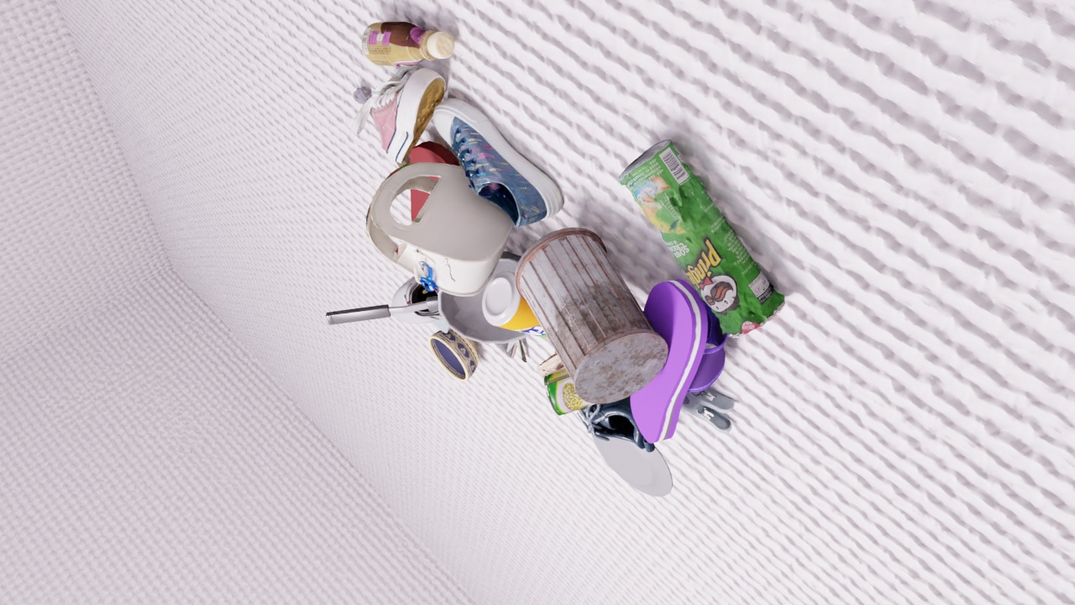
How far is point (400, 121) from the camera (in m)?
1.079
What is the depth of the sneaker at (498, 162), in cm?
106.8
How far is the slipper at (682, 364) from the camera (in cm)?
97.9
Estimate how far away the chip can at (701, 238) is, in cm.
84.1
